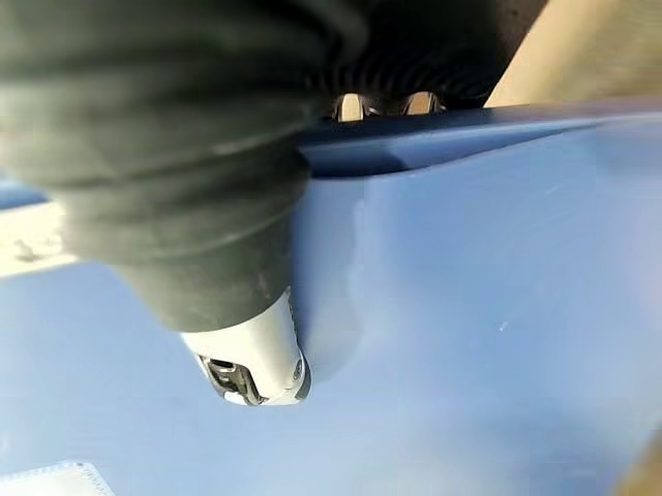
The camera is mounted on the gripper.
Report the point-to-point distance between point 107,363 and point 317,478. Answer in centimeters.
10.9

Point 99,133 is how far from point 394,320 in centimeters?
9.8

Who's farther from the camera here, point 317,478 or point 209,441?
point 317,478

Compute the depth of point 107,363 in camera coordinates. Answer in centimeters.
11.4

